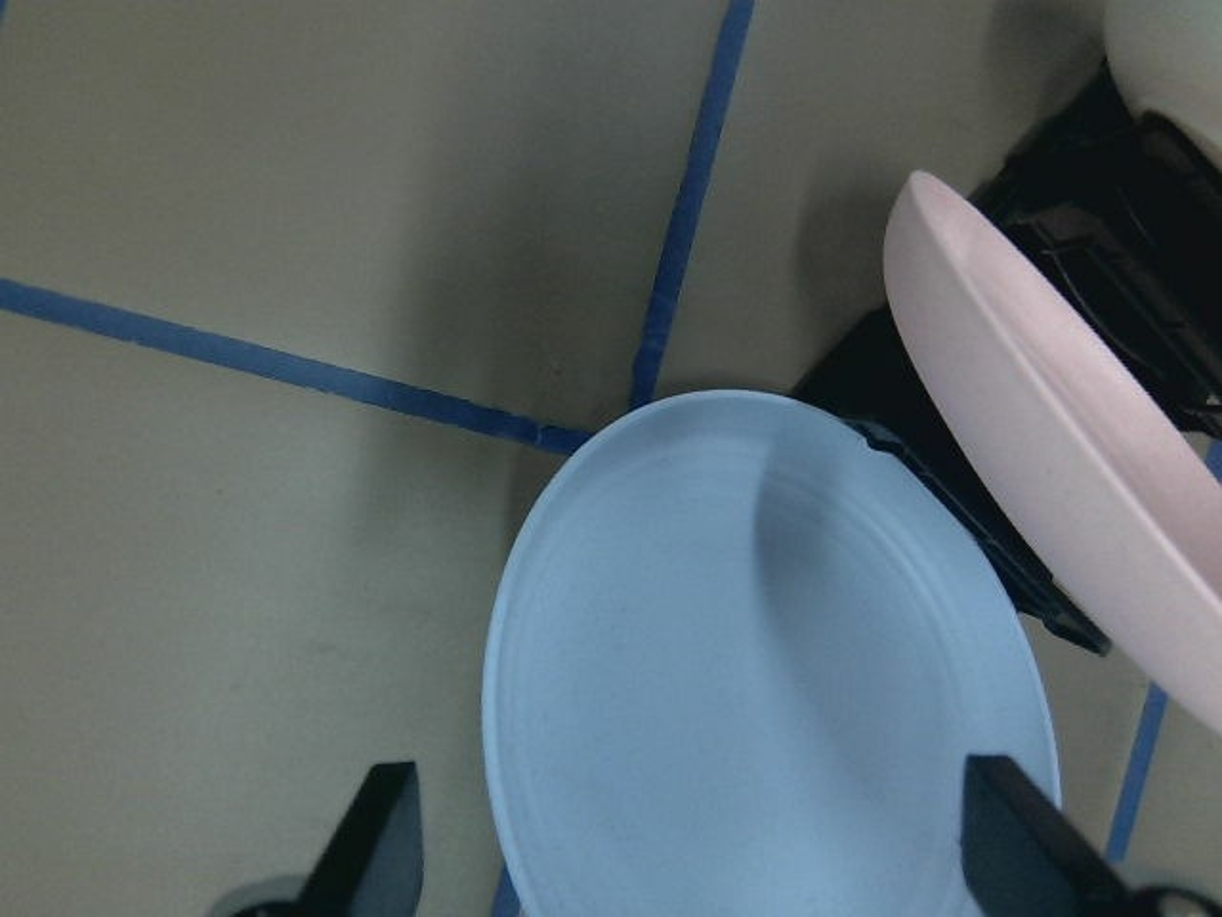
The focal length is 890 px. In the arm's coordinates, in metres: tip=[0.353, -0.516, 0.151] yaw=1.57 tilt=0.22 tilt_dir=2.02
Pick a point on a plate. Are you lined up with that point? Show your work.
Plate: pixel (757, 650)
Spot straight below the gripper: (588, 643)
Error right in the image: about 0.059 m
Error up in the image: about -0.009 m
Image right, in the arm's axes = (cos(yaw), sin(yaw)) = (cos(1.57), sin(1.57)) = (0.001, 1.000)
Image up, in the arm's axes = (-sin(yaw), cos(yaw)) = (-1.000, 0.001)
Move = error right * image right + error up * image up = 0.059 * (0.001, 1.000) + (-0.009) * (-1.000, 0.001) = (0.009, 0.059) m
Target = tip + move = (0.353, -0.516) + (0.009, 0.059) = (0.362, -0.457) m
Length of the move = sqrt(0.009^2 + 0.059^2) = 0.060 m
Lined up (within 0.02 m)? 0.060 >= 0.02, so no
